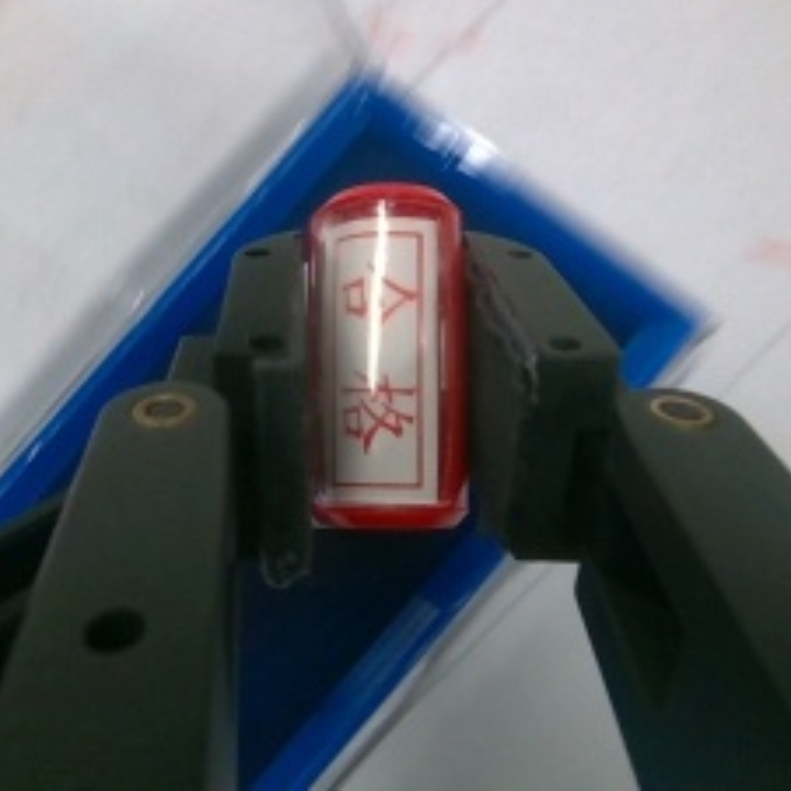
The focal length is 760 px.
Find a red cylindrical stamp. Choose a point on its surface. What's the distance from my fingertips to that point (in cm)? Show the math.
Where the fingertips would meet: at (362, 338), depth ~ 10.8 cm
Red cylindrical stamp: at (386, 330), depth ~ 10.4 cm
Ahead = object depth - fingertip depth = 10.4 - 10.8 = -0.4 cm
Right of the fingertips ~ 0.3 cm
Down from the fingertips ~ -0.1 cm
Straight-line distance = sqrt(ahead**2 + right**2 + down**2) = sqrt((-0.4)**2 + 0.3**2 + (-0.1)**2) = 0.5 cm
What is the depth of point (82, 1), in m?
0.184
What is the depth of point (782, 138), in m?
0.157
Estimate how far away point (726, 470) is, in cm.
7.1
